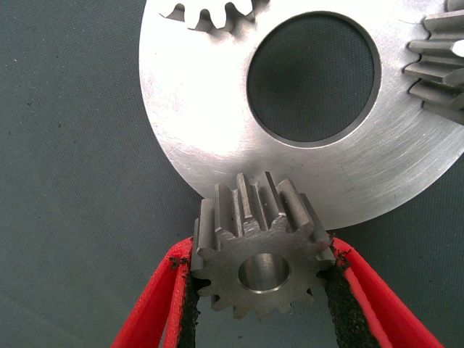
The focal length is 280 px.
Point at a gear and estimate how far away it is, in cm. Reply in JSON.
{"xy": [262, 241], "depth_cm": 7.6}
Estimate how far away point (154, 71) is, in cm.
10.9
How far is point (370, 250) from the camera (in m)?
0.15
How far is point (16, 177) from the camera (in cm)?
14.6
